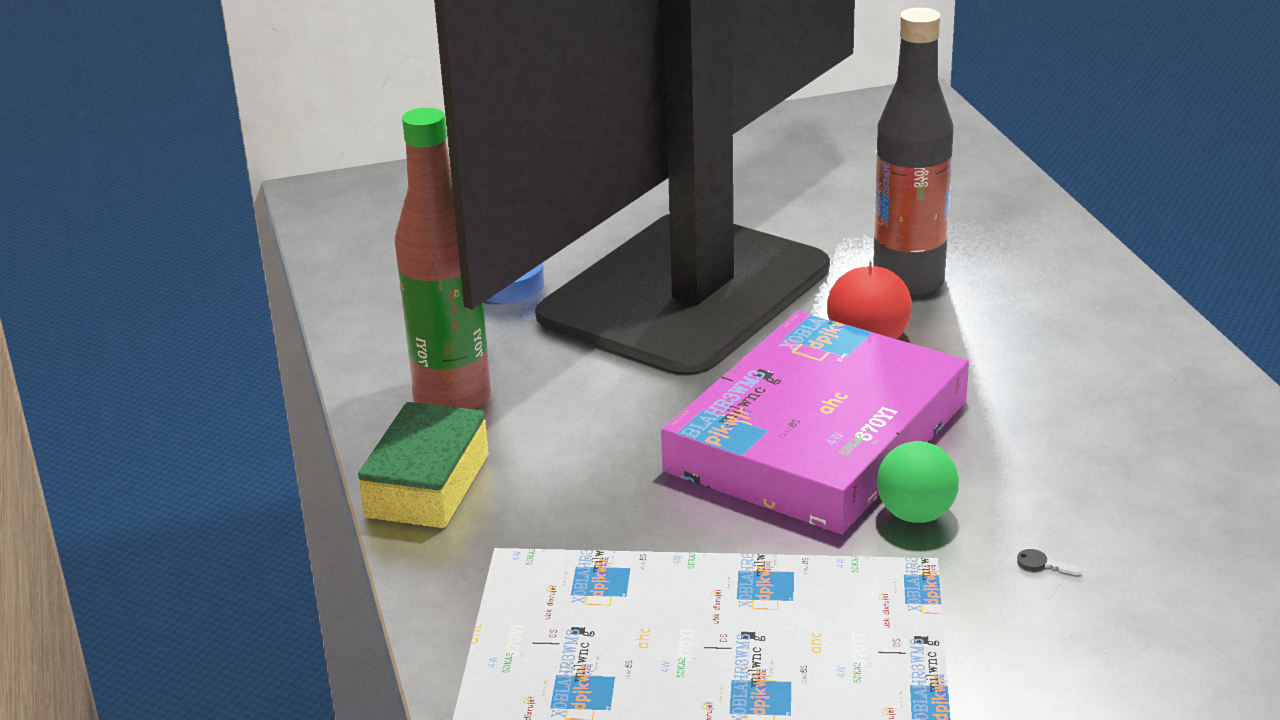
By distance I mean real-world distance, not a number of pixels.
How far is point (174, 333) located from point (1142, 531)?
2054 millimetres

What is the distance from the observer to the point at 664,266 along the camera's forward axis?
158.9cm

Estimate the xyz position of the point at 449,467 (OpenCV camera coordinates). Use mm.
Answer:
(-131, 74, 1298)

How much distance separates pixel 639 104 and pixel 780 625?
1.426ft

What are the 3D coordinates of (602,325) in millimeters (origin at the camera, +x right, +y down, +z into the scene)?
(-30, -28, 1510)

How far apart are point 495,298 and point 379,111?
0.308 m

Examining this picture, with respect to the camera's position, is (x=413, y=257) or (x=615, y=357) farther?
(x=615, y=357)

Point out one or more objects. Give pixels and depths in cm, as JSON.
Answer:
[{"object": "monitor", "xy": [612, 133], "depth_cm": 140.8}, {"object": "key", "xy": [1041, 562], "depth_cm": 124.2}]

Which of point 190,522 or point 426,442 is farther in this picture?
point 190,522

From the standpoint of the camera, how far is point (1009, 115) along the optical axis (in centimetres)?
360.4

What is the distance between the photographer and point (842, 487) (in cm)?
126.4

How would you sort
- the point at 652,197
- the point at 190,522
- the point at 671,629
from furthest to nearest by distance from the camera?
the point at 190,522, the point at 652,197, the point at 671,629

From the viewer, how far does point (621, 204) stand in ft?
4.741

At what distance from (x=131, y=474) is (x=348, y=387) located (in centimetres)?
132.1

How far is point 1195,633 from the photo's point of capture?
1182 mm

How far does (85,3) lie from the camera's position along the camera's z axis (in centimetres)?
429.2

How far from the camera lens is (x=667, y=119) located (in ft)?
4.792

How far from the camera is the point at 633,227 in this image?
5.489 ft
